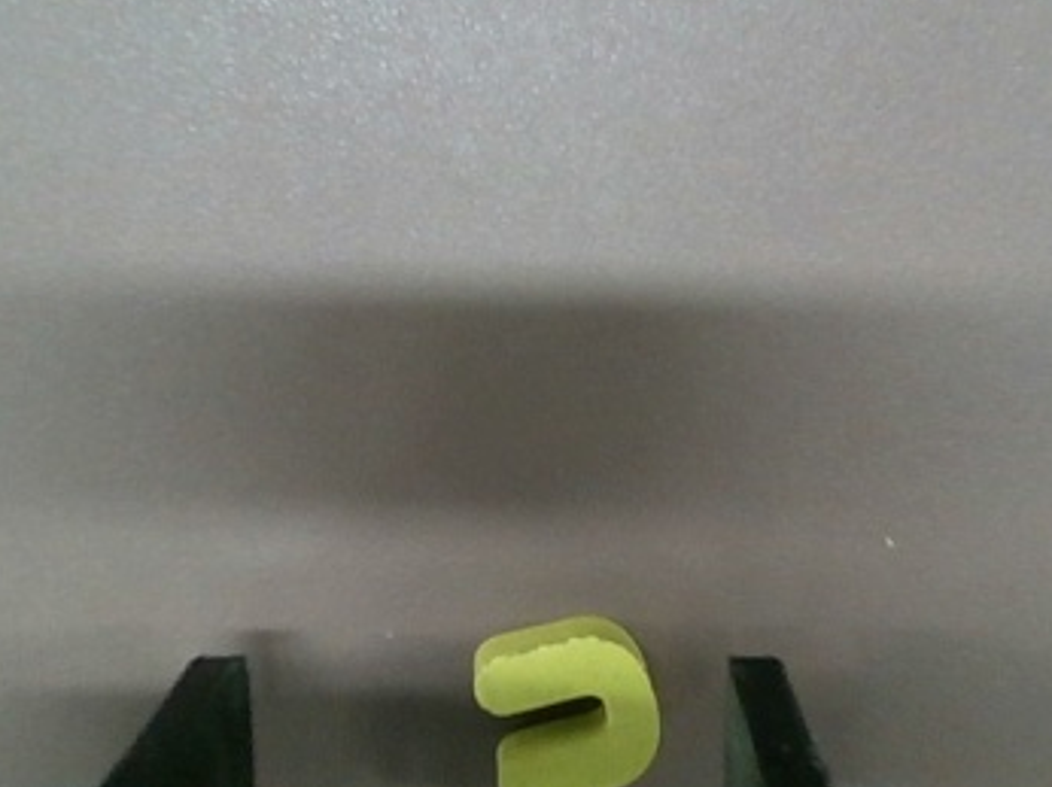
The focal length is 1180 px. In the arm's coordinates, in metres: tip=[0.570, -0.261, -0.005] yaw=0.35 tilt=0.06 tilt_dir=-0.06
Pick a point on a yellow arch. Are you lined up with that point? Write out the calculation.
Yellow arch: pixel (570, 709)
Going straight down, the gripper lands at: (485, 707)
Error right in the picture ≈ 0.012 m
Error up in the picture ≈ -0.002 m
Picture right, in the arm's axes = (cos(yaw), sin(yaw)) = (cos(0.35), sin(0.35)) = (0.939, 0.343)
Picture up, in the arm's axes = (-sin(yaw), cos(yaw)) = (-0.343, 0.939)
Move = error right × picture right + error up × picture up = 0.012 × (0.939, 0.343) + (-0.002) × (-0.343, 0.939) = (0.012, 0.002) m
Goal = tip + move = (0.570, -0.261) + (0.012, 0.002) = (0.582, -0.259) m
Length of the move = √(0.012² + 0.002²) = 0.012 m
Lined up (within 0.02 m)? 0.012 < 0.02, so yes
